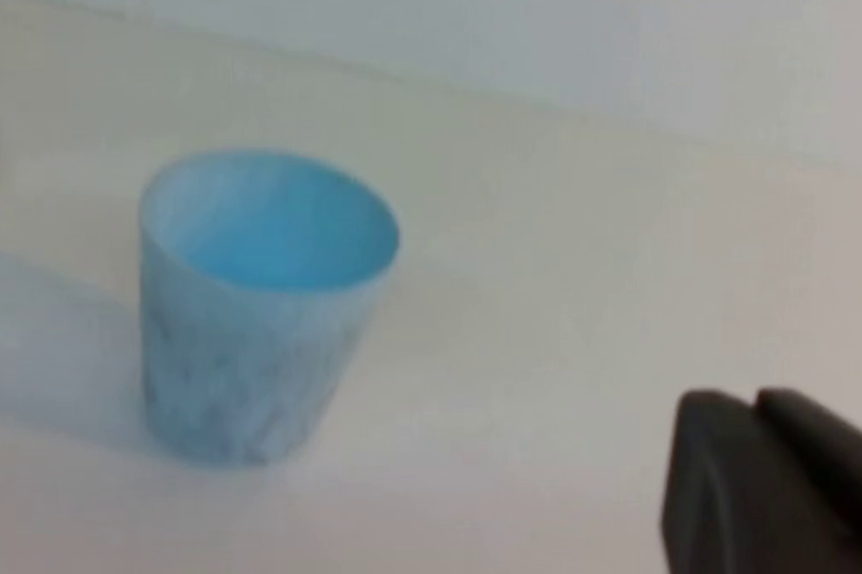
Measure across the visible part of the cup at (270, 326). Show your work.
True size ≈ 10.1 cm
Endpoints: (270, 151), (270, 461)
Size in the image = 461 - 151 = 310 px
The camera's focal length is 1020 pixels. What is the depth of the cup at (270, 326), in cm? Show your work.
Depth = focal length · true size / size in the image = 1020 · 10.1 / 310 = 33.2 cm
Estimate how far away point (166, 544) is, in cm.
30.3
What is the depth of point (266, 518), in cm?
31.9
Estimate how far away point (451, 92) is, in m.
0.603
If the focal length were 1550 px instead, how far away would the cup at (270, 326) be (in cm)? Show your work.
Depth = focal length · true size / size in the image = 1550 · 10.1 / 310 = 50.5 cm
